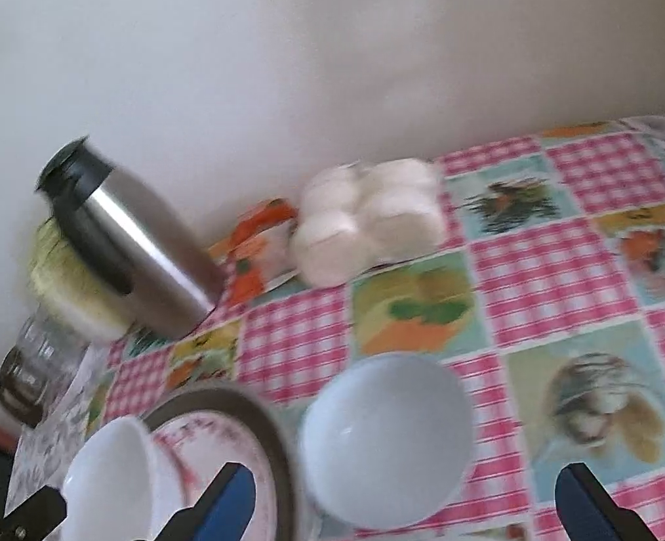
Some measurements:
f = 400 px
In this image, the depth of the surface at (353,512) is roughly 203 millimeters.
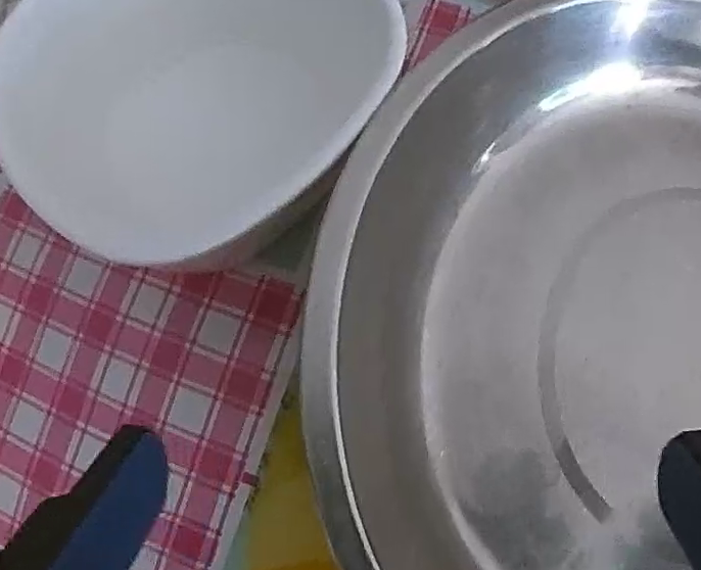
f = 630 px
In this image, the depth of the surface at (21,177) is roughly 141 millimeters.
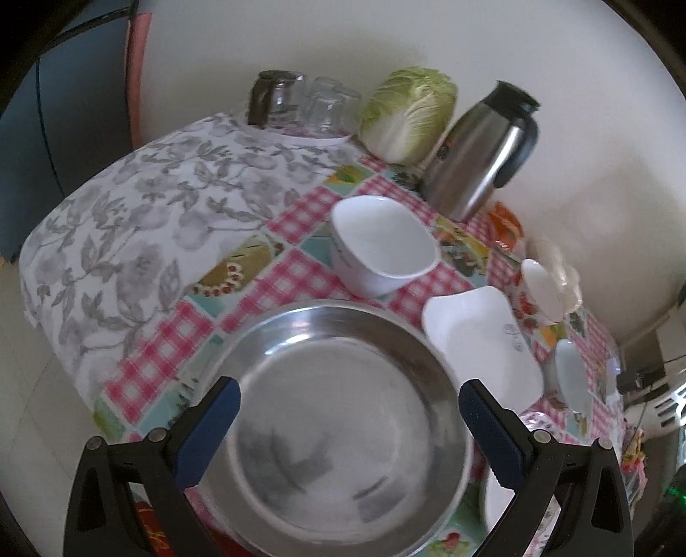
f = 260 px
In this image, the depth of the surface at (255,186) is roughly 322 millimeters.
